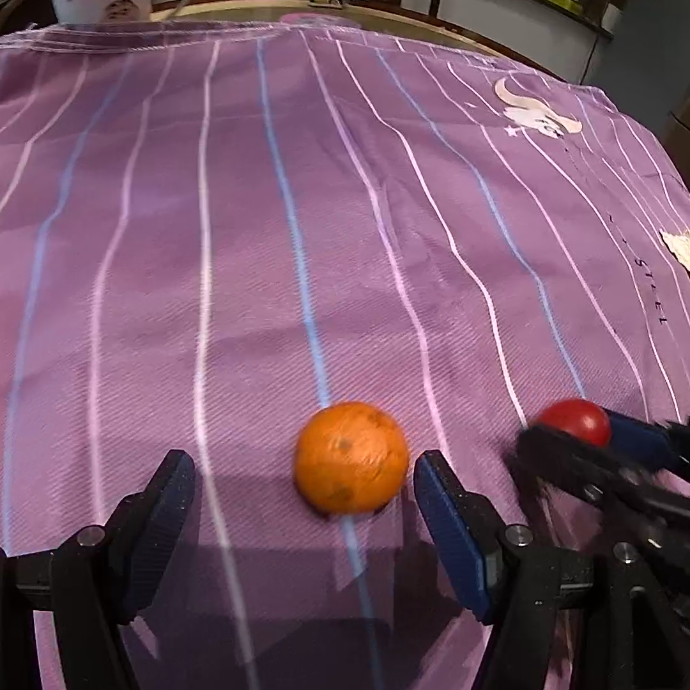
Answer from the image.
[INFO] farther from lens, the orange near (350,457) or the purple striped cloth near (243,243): The purple striped cloth.
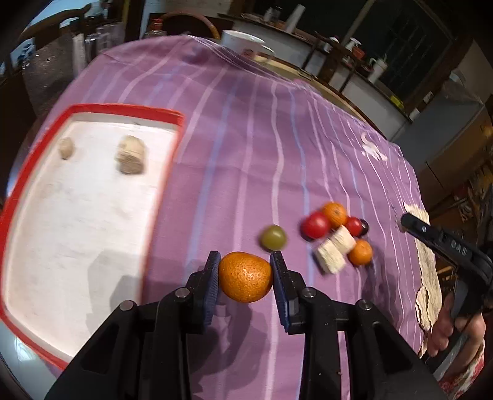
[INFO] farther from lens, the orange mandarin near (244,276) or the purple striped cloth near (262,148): The purple striped cloth.
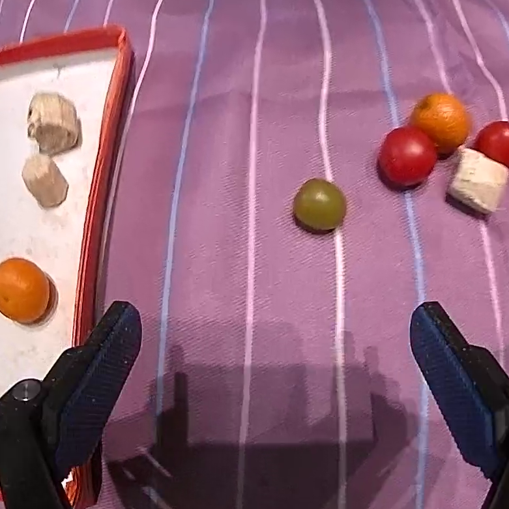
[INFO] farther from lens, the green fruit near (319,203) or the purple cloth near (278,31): The purple cloth.
